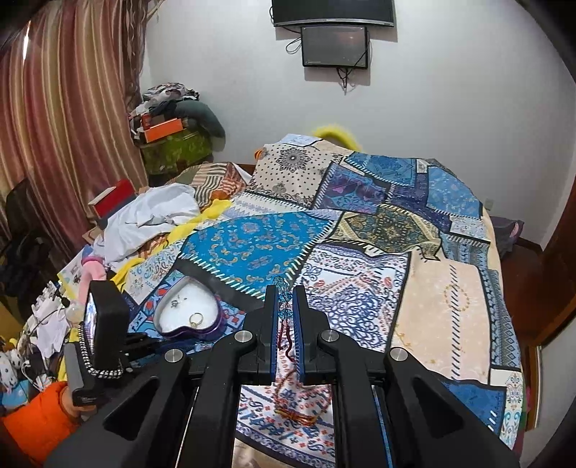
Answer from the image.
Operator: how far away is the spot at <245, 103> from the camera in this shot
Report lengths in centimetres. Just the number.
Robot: 139.4
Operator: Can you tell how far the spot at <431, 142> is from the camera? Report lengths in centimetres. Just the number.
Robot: 105.8
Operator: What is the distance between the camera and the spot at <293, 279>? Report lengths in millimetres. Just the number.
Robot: 332
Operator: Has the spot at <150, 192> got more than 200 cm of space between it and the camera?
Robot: No
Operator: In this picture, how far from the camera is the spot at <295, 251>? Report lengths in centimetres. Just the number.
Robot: 37.7
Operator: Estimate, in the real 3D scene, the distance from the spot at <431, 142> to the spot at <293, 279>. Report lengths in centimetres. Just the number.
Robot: 134.9
